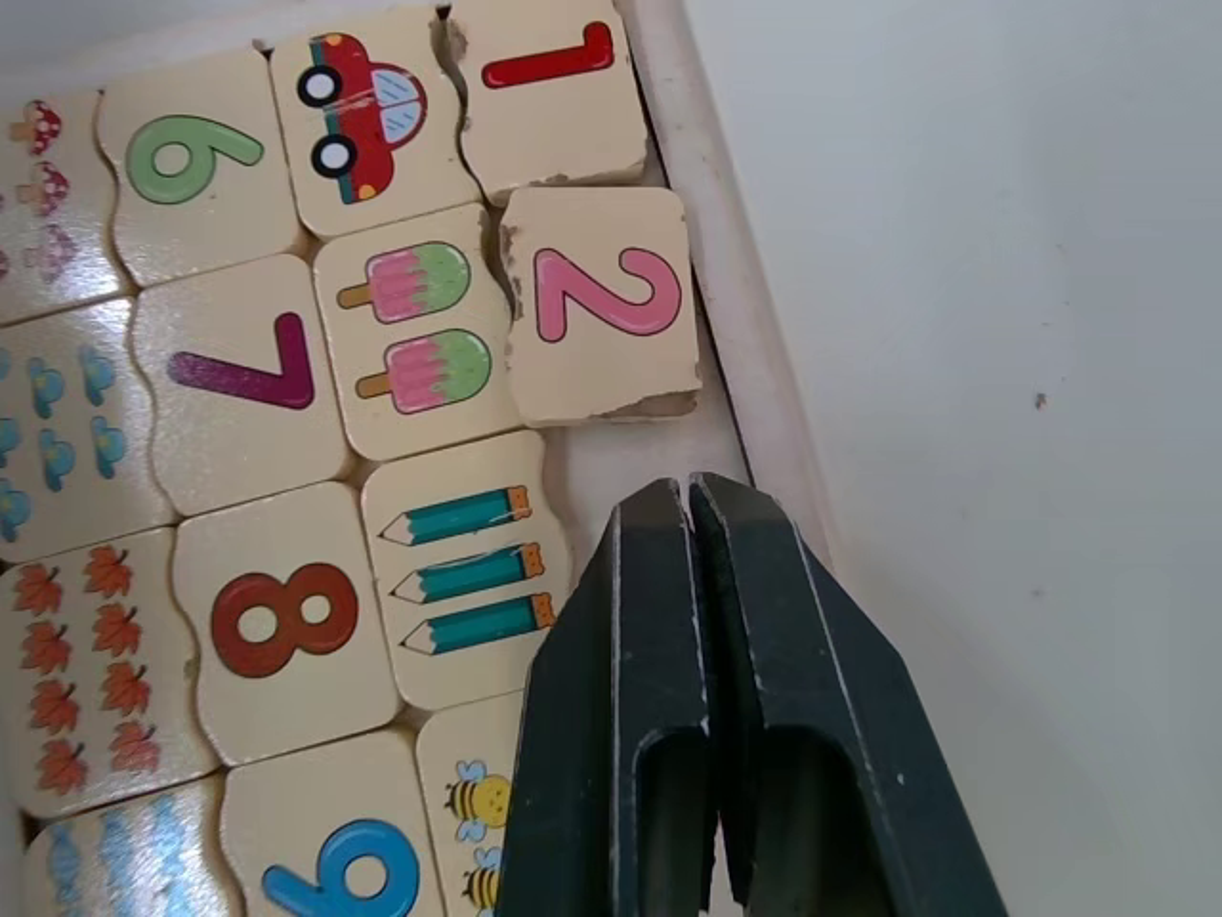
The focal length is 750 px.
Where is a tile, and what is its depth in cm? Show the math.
Pixel: (226, 342)
Endpoints: (211, 274), (259, 496)
Apparent span = sqrt((259 - 211)**2 + (496 - 274)**2) = 227 px
True span ~ 3.5 cm
Distance = focal length * true span / apparent span = 750 * 3.5 / 227 = 11.6 cm
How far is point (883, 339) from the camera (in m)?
0.110
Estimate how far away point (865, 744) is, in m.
0.058
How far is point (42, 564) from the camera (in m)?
0.108
